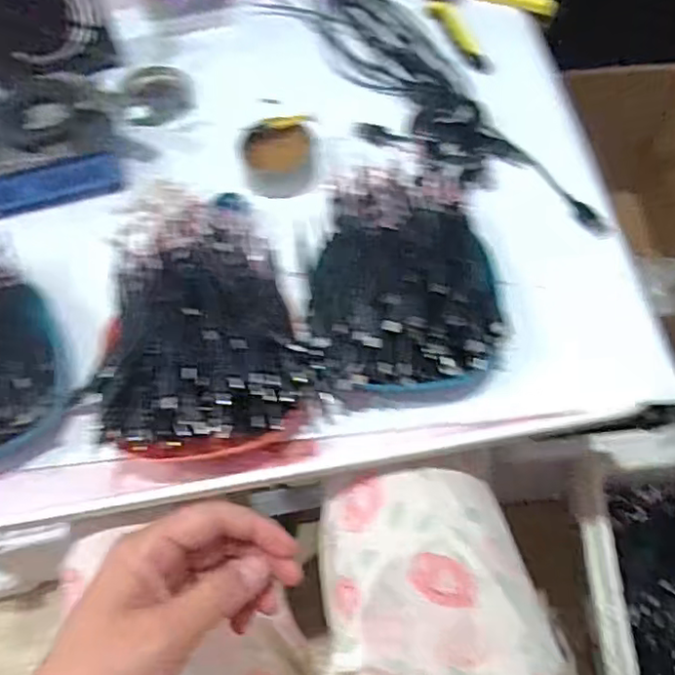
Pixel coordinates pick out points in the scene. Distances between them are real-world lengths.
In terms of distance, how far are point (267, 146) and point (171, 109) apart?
120mm

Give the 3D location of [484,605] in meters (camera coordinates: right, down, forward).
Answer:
(0.100, 0.183, 0.419)

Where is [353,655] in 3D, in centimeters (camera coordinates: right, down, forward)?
(1.2, 23.4, 45.3)

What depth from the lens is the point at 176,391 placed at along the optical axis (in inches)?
15.27

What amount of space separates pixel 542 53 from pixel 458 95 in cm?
10.0

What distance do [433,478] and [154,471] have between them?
19.4cm

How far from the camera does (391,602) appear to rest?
42.9 centimetres

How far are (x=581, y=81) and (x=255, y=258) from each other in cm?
75.7

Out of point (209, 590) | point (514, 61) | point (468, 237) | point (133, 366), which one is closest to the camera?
point (209, 590)

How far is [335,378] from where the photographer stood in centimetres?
42.4

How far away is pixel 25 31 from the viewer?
604mm

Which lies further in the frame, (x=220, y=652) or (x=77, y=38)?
(x=77, y=38)

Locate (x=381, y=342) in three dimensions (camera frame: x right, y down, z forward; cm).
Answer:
(2.9, 0.4, 41.0)

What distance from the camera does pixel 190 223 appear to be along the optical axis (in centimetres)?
48.0

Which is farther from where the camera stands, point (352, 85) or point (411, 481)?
point (352, 85)

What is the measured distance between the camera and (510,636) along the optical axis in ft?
1.373

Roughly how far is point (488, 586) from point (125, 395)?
0.897 feet

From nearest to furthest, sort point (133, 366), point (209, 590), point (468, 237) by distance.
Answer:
point (209, 590) → point (133, 366) → point (468, 237)

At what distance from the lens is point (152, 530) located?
302 millimetres

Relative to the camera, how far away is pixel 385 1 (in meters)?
0.653

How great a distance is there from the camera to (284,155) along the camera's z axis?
1.798ft

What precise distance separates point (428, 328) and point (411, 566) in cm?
16.6
